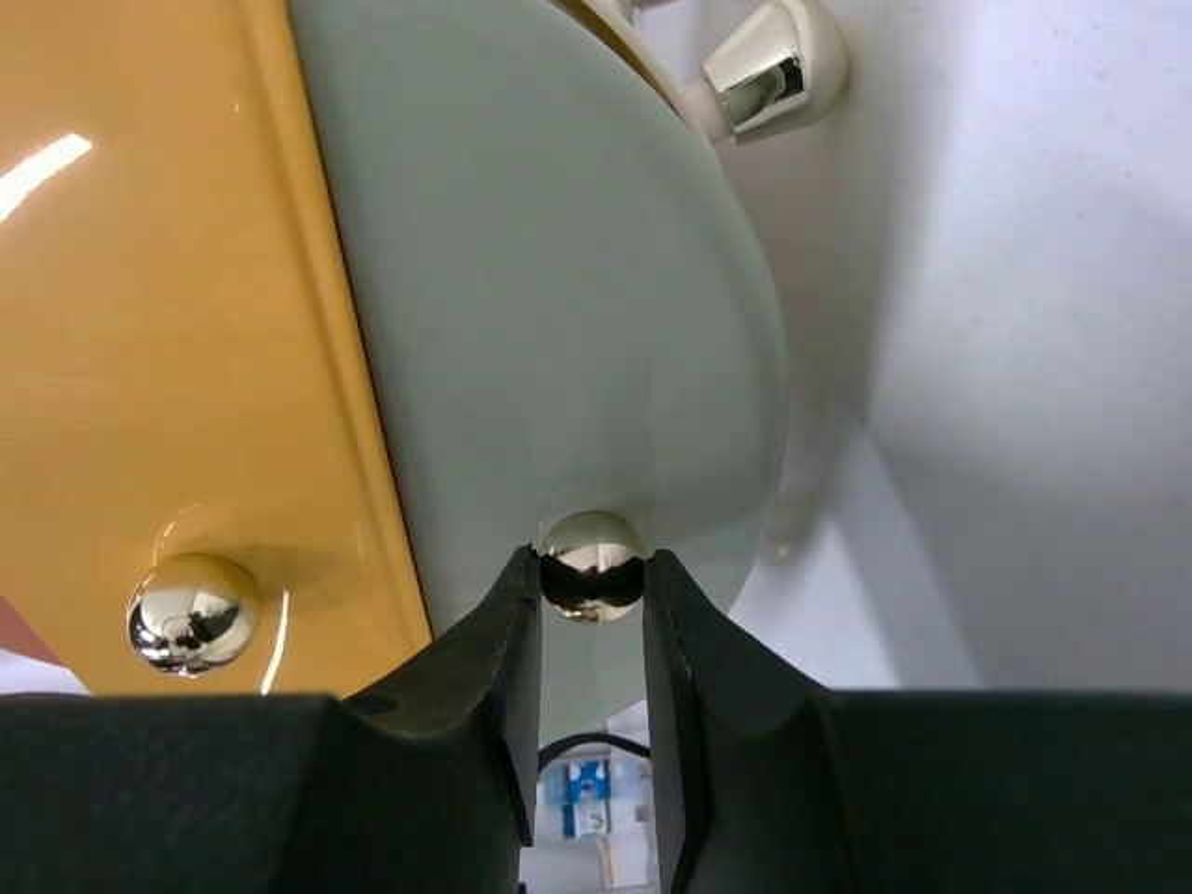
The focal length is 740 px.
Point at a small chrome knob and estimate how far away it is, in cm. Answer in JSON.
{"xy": [196, 606], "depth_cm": 13.1}
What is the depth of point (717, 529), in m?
0.158
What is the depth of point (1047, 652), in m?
0.107
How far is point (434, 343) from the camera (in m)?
0.120
